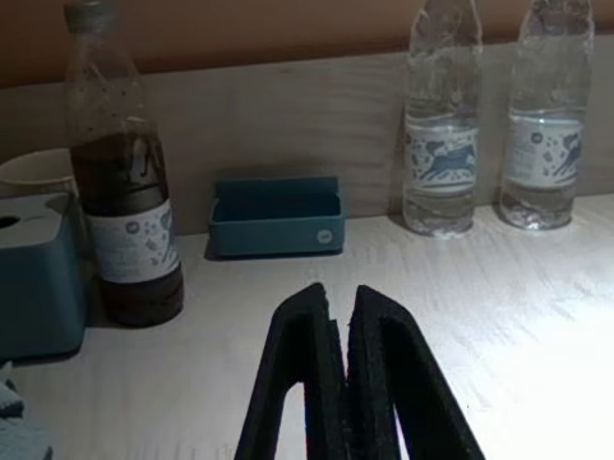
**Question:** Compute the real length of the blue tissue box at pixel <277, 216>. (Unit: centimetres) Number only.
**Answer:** 11.8

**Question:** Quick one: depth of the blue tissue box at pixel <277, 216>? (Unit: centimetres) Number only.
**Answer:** 73.0

